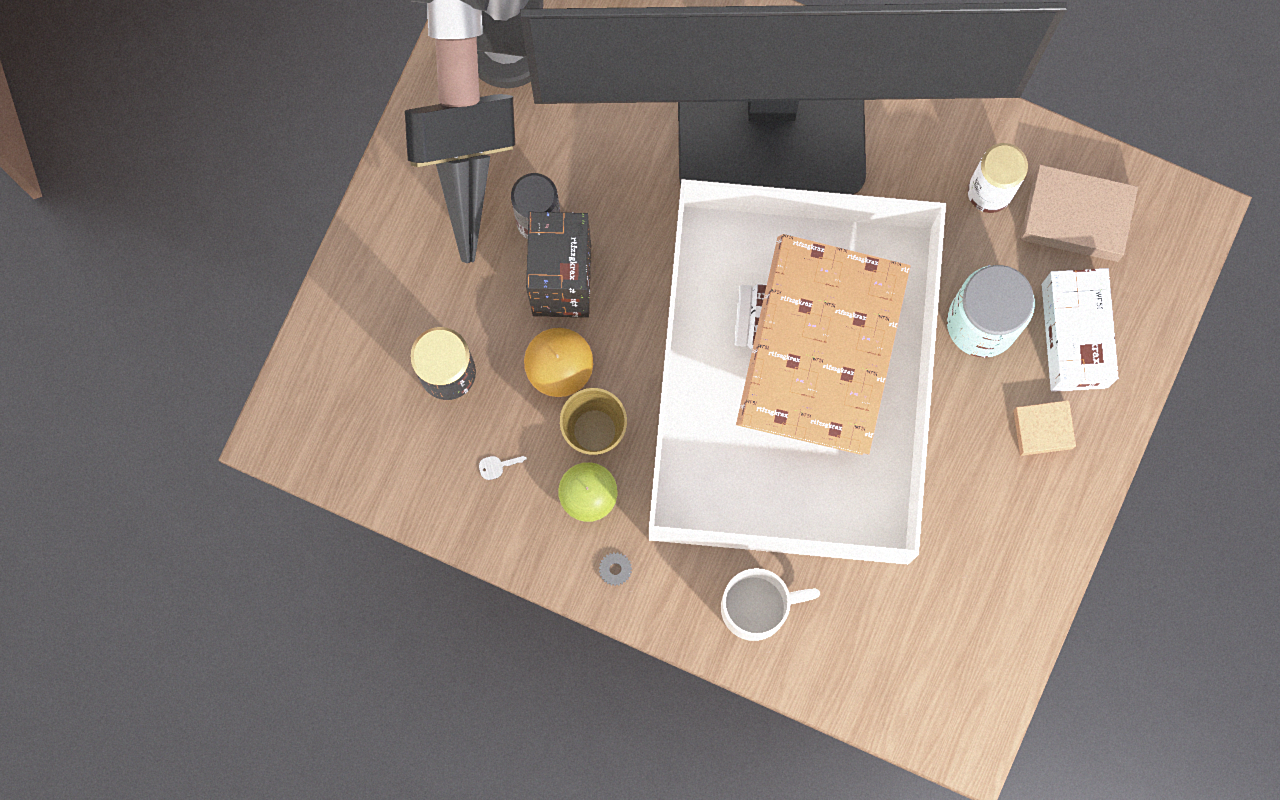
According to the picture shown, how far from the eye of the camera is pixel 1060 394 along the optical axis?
308.4 cm

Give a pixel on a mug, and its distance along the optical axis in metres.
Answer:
(759,603), 3.045 metres

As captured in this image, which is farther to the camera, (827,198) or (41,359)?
(41,359)

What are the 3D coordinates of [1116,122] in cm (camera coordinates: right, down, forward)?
(72.4, -42.2, 402.7)

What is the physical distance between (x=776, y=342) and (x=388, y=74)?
127.2cm

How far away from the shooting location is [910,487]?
120.66 inches

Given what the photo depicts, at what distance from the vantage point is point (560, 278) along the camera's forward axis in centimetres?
292.9

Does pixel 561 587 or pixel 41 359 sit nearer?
pixel 561 587

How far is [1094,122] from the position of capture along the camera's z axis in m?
4.03

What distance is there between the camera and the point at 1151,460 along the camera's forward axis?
12.958 feet

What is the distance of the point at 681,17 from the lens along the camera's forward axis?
267.0 centimetres

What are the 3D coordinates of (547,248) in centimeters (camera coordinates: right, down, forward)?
(-10.2, -16.8, 293.4)

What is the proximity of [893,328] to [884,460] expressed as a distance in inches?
6.68

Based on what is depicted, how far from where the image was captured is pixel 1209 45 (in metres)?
4.04

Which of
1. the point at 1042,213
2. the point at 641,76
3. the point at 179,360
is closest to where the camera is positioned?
the point at 641,76

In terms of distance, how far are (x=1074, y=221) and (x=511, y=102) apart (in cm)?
66.7

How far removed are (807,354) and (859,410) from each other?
8.6cm

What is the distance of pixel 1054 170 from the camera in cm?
308.1
